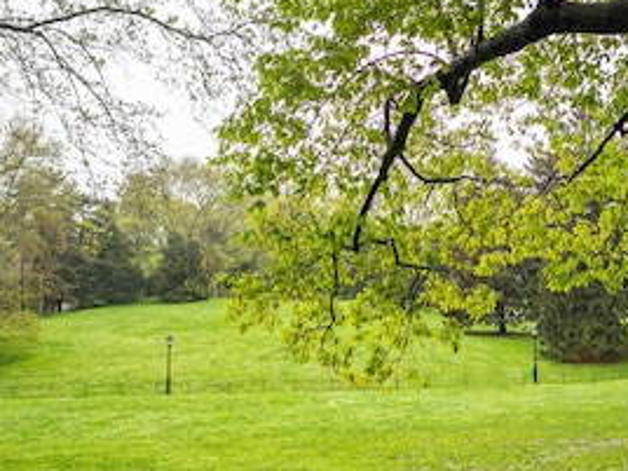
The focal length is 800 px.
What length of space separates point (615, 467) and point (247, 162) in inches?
526

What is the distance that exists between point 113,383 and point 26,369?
22.4 feet

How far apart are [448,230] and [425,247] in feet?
2.39

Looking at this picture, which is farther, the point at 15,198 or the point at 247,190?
the point at 15,198

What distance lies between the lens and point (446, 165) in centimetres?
1032

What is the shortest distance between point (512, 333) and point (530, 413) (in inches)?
1244

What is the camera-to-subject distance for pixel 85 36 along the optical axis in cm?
1220

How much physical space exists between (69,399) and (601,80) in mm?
30811

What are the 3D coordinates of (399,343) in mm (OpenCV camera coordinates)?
(997, 1223, 9208)

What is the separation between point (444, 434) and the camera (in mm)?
24241

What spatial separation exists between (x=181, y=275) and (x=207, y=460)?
148 ft

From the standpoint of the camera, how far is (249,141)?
7.68 m

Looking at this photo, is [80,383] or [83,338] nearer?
[80,383]

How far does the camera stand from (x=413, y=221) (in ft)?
33.0

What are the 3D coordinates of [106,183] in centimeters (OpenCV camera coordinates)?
(-296, -77, 1214)

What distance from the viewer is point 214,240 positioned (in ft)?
223

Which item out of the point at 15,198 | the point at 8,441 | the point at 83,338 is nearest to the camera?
the point at 8,441

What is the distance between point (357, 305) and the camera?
928cm

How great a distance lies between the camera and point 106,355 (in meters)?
48.1

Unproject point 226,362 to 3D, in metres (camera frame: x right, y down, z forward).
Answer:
(-4.60, 6.81, 45.06)

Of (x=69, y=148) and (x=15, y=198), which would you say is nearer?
(x=69, y=148)

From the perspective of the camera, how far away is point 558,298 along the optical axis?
45.8 meters

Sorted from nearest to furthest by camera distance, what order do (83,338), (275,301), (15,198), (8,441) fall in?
(275,301), (8,441), (15,198), (83,338)
